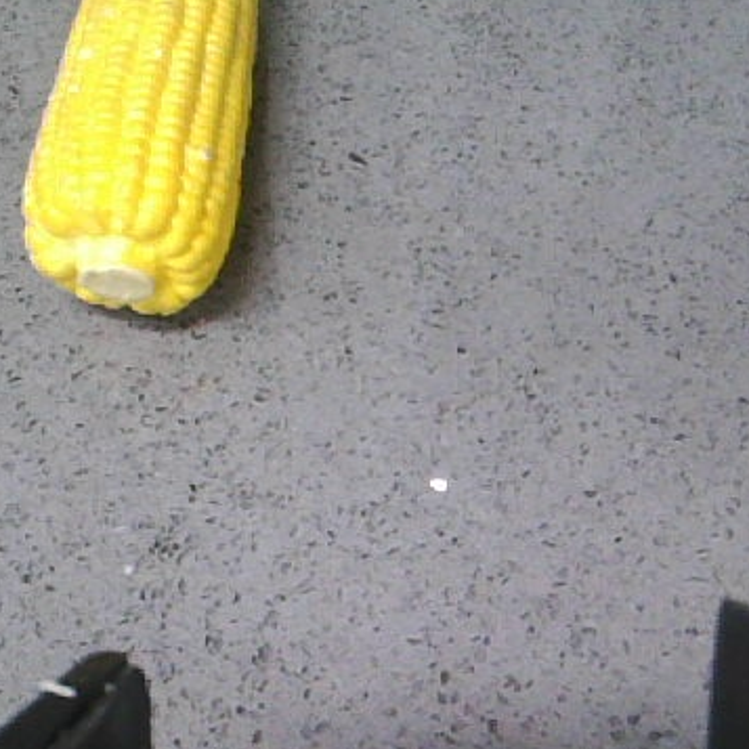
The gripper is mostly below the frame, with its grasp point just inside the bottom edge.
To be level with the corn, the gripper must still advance 15 cm.
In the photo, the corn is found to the left of the gripper.
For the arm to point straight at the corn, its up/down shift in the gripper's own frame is 4 cm up.
